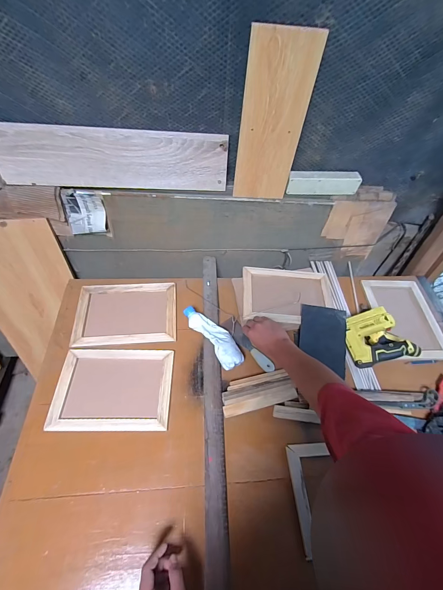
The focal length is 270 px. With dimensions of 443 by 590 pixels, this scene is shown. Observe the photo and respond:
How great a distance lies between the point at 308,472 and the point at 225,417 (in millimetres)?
226

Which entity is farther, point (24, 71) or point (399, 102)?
point (399, 102)

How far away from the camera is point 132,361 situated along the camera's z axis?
744 millimetres

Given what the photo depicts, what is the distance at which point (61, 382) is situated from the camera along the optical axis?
69.2cm

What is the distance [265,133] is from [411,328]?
30.35 inches

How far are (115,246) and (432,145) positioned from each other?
40.40 inches

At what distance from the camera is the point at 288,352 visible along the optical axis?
61.1 cm

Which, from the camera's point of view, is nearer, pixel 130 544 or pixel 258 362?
pixel 130 544

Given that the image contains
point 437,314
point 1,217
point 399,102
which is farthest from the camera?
point 437,314

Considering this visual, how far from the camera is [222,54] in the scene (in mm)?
575

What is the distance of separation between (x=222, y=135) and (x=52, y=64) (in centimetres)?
41.0

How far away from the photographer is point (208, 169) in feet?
2.56

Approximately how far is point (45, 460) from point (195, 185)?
80.1cm

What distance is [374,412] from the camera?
355 mm

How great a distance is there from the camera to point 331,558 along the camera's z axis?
0.54 metres

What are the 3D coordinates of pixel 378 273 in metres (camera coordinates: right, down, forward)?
(0.703, -0.095, 1.187)

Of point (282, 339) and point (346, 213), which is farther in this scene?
point (346, 213)

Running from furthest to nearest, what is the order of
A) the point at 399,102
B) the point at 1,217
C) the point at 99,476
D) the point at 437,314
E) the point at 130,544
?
1. the point at 437,314
2. the point at 1,217
3. the point at 399,102
4. the point at 99,476
5. the point at 130,544

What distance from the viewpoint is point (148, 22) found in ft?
1.74

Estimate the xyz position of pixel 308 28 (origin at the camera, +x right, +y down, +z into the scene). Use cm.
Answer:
(17.4, -53.1, 53.0)

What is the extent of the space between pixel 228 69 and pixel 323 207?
1.496 ft

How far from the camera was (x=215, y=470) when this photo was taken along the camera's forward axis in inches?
24.04

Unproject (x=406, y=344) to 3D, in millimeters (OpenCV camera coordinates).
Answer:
(505, 136, 725)
